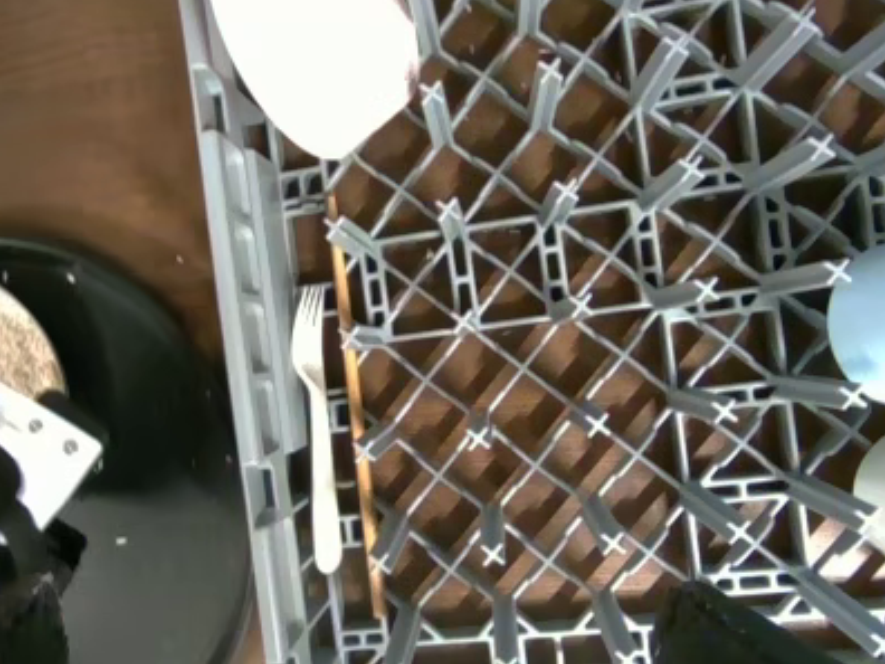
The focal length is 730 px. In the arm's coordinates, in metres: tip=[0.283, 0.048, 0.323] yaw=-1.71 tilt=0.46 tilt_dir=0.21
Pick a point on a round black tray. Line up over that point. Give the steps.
Round black tray: pixel (157, 598)
Spot straight below the gripper: (461, 415)
Offset right in the image ≈ -0.188 m
Offset up in the image ≈ -0.119 m
Image right, in the arm's axes = (cos(yaw), sin(yaw)) = (cos(-1.71), sin(-1.71)) = (-0.139, -0.990)
Image up, in the arm's axes = (-sin(yaw), cos(yaw)) = (0.990, -0.139)
Move = offset right · image right + offset up · image up = -0.188 · (-0.139, -0.990) + (-0.119) · (0.990, -0.139) = (-0.092, 0.203) m
New position = tip + move = (0.283, 0.048) + (-0.092, 0.203) = (0.191, 0.251) m
Distance to move = √((-0.092)² + 0.203²) = 0.223 m
Lined up to begin with (within 0.02 m)? 0.223 ≥ 0.02, so no
